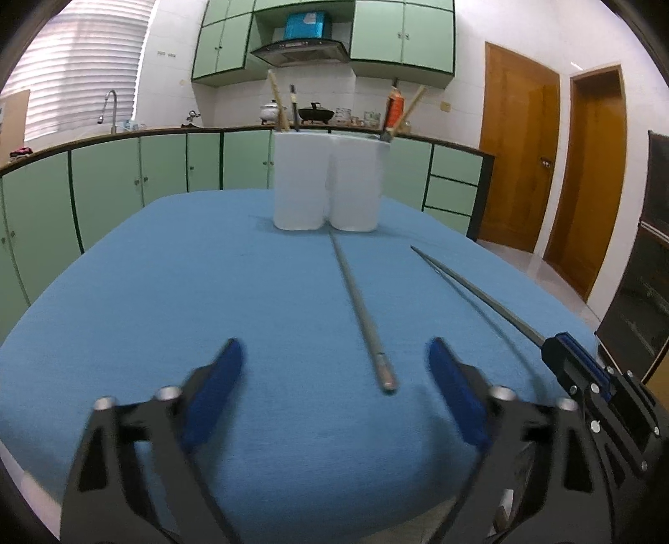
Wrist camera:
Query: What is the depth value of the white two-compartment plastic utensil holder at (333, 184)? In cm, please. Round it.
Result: Roughly 32 centimetres.
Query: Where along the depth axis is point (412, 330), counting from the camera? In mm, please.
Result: Roughly 164 millimetres.
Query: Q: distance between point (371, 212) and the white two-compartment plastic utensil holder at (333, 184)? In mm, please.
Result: Roughly 63 millimetres.
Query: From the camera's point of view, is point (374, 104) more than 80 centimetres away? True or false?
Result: True.
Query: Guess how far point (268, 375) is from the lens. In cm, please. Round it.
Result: Roughly 12 centimetres.
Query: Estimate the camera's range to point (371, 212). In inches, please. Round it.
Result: Roughly 13 inches.
